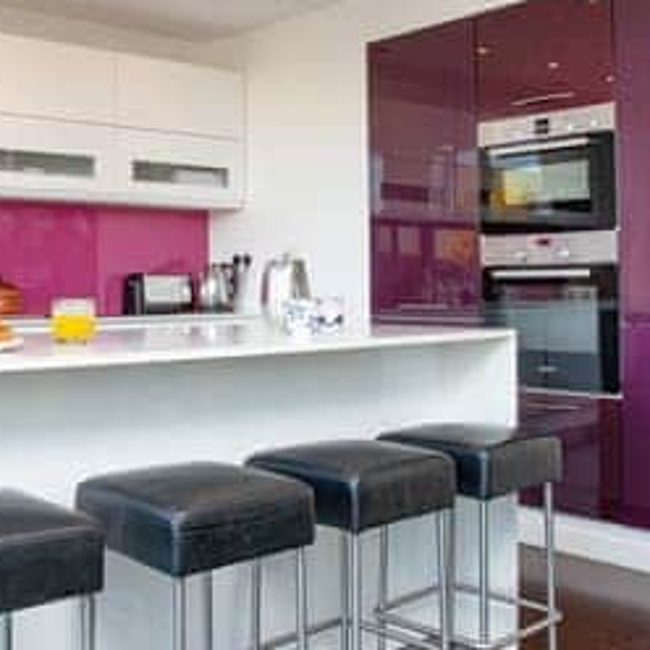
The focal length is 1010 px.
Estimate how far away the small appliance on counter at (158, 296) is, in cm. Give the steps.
Edge pixels: (121, 294), (194, 294)
Real size ≈ 37.3 cm
Size in pixels = 194 - 121 = 73 px
Depth = focal length * real size / size in pixels = 1010 * 37.3 / 73 = 516.1 cm
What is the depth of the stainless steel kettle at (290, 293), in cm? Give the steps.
Edge pixels: (285, 253), (285, 324)
Real size ≈ 19.2 cm
Size in pixels = 324 - 253 = 71 px
Depth = focal length * real size / size in pixels = 1010 * 19.2 / 71 = 273.1 cm
